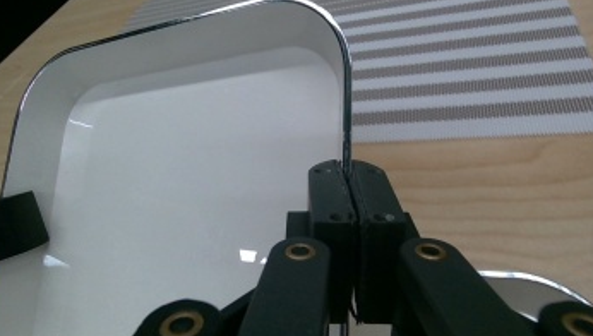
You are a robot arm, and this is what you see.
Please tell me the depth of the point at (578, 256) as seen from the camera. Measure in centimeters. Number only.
15.1
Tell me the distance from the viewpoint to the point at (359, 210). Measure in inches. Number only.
3.2
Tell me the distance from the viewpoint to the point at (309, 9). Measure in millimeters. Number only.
128
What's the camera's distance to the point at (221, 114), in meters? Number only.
0.166
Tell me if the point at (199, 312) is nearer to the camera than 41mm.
No.
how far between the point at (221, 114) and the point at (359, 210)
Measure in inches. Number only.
4.1
